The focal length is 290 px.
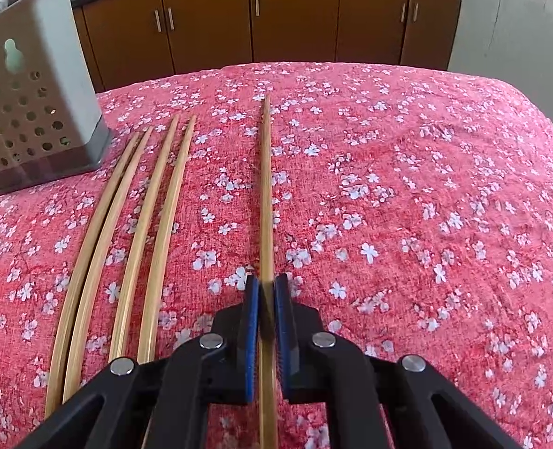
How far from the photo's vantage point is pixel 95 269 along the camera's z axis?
0.433 feet

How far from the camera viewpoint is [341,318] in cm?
12.2

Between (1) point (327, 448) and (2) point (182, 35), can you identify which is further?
(2) point (182, 35)

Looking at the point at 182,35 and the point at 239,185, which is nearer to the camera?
the point at 239,185

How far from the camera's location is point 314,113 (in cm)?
23.1

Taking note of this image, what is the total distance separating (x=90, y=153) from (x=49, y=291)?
0.111 meters

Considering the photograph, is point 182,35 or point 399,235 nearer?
point 399,235

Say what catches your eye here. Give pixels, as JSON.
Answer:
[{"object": "holder", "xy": [18, 104]}]

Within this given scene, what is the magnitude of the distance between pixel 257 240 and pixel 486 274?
5.22 inches

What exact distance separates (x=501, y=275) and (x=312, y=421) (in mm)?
131

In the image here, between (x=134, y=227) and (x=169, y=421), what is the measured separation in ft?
0.422

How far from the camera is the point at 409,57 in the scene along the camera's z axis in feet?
4.268

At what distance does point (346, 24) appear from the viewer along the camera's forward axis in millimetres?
1135

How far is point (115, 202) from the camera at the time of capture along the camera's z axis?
16.1 cm

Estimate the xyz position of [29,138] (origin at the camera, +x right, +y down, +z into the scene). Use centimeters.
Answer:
(-18.6, -6.3, 15.2)

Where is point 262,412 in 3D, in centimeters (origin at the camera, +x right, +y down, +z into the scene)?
(-0.5, 7.4, 9.6)

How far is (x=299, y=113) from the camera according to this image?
231 millimetres

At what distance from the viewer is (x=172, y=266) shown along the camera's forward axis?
139 millimetres
